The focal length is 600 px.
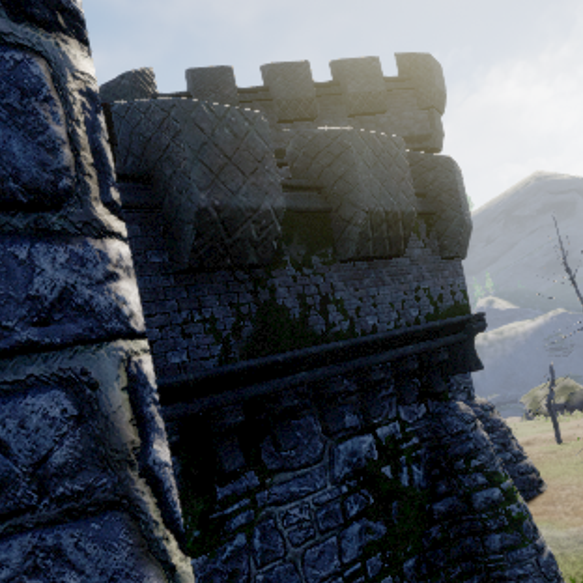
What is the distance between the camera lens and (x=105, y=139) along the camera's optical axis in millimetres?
1658

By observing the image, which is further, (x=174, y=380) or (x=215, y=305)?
(x=215, y=305)

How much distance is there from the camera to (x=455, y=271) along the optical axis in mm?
11614

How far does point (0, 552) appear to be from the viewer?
1.23 metres

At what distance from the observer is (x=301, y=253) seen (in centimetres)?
880

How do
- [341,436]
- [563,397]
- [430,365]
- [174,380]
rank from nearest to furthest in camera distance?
[174,380] → [341,436] → [430,365] → [563,397]

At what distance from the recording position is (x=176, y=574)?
1510 millimetres

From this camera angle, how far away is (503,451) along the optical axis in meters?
19.8

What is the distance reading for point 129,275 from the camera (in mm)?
1619

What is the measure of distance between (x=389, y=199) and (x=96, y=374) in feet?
27.0

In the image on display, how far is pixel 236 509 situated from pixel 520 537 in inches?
230

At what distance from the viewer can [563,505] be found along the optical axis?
17431mm

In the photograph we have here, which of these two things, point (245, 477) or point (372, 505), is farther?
point (372, 505)

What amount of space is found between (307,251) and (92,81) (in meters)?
7.27

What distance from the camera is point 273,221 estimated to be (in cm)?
764

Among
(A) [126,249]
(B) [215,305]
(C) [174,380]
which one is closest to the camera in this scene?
(A) [126,249]

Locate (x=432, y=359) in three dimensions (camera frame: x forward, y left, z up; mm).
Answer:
(11042, -2669, -1307)

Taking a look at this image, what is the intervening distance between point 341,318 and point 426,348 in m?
2.34

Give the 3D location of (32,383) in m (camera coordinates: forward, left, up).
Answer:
(1.34, 0.57, -0.21)

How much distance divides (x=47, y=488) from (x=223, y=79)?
1946 centimetres

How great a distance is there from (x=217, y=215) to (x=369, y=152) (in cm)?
318

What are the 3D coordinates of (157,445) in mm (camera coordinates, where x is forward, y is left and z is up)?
(1562, 347, -409)

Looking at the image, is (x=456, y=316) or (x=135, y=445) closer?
(x=135, y=445)
